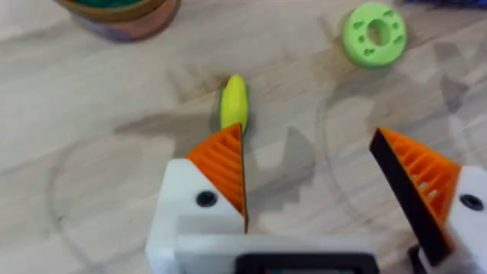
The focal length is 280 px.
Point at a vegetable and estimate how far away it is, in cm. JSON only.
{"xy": [234, 103], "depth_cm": 33.3}
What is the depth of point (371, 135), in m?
0.404
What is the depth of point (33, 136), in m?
0.316
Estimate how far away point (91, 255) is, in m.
0.312
